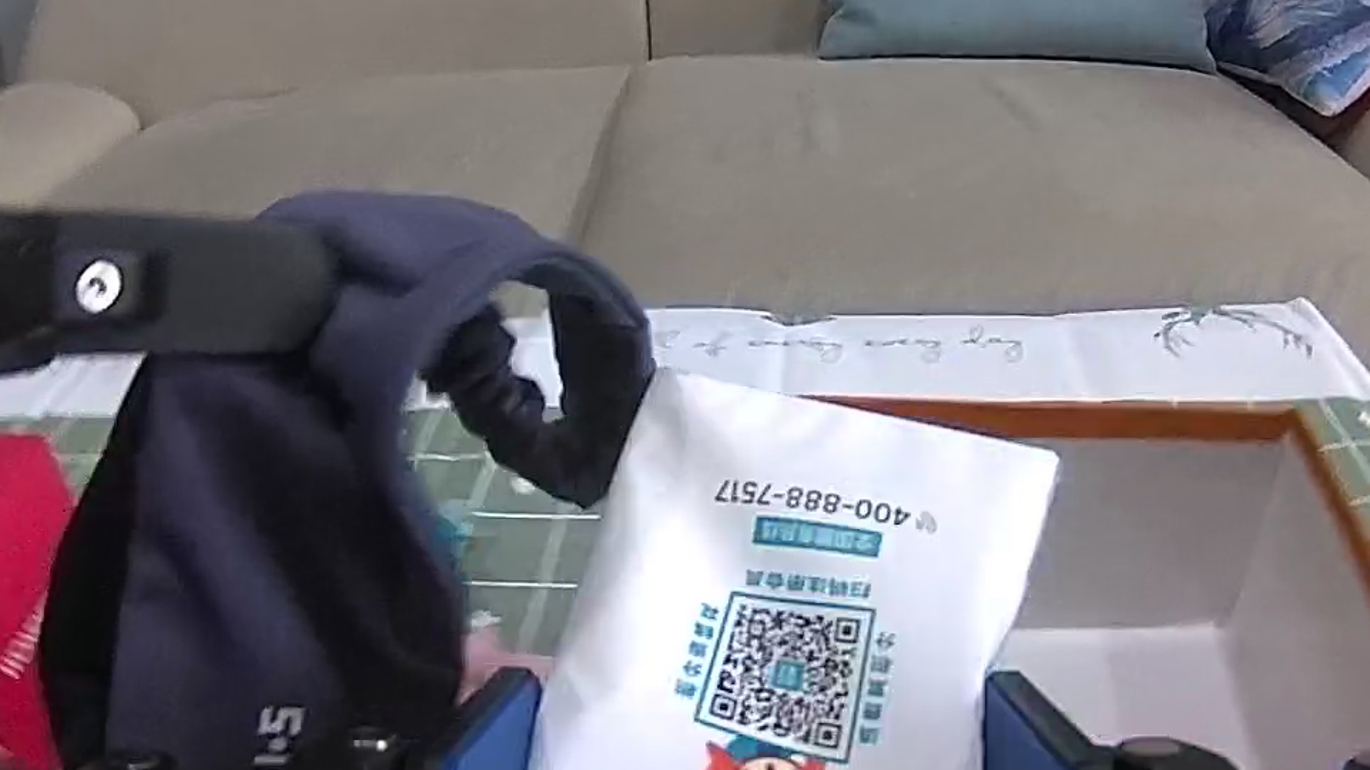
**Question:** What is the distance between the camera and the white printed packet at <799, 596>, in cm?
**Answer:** 13.8 centimeters

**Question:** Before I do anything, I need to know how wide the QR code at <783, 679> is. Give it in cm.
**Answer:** 1.9 centimeters

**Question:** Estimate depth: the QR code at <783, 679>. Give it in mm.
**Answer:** 132 millimeters

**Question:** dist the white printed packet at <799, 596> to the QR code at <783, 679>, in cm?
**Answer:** 1.2 centimeters

